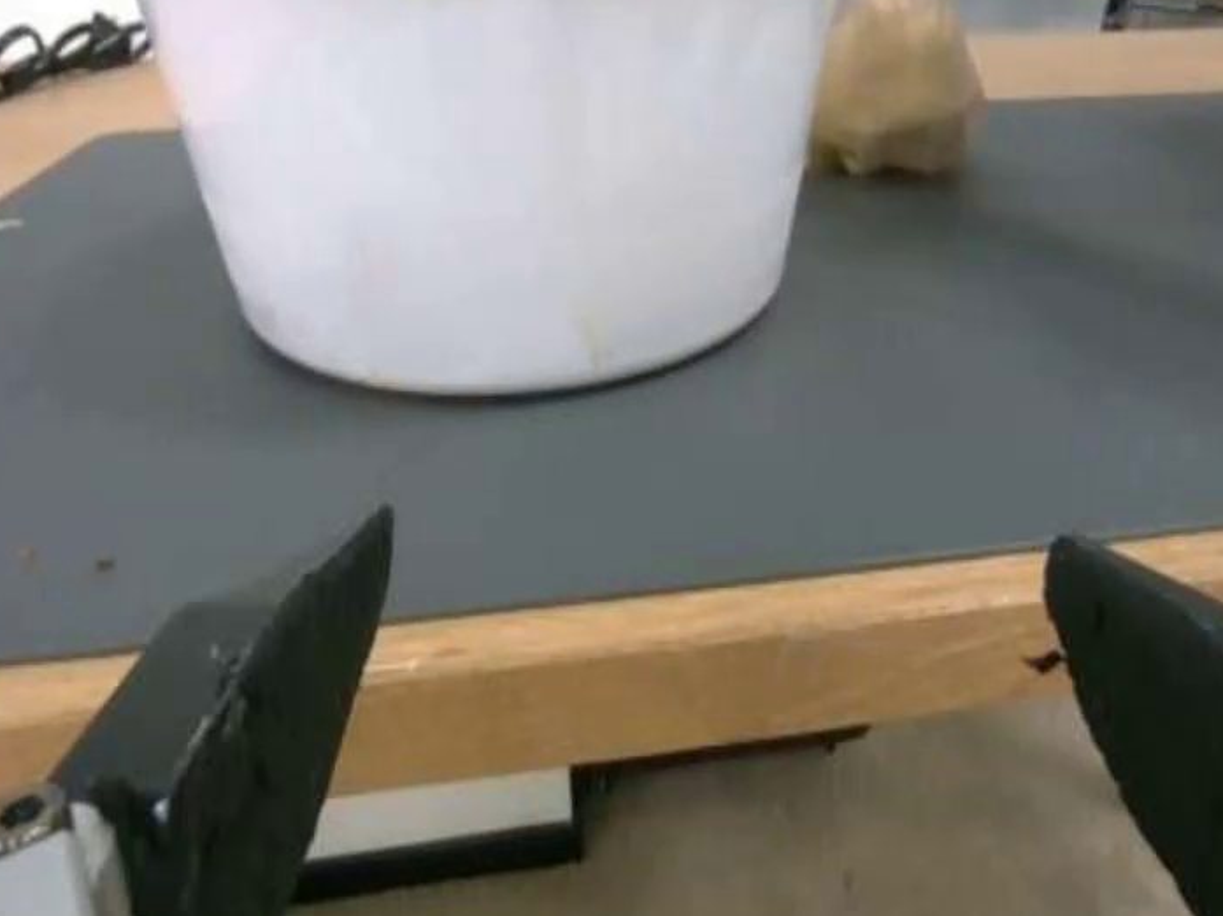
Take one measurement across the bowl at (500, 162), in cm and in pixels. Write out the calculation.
Actual size ≈ 18.6 cm
Endpoints: (192, 162), (806, 162)
Size in pixels = 806 - 192 = 614 px
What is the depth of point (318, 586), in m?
0.105
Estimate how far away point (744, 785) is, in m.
1.245
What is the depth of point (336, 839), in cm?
110.6
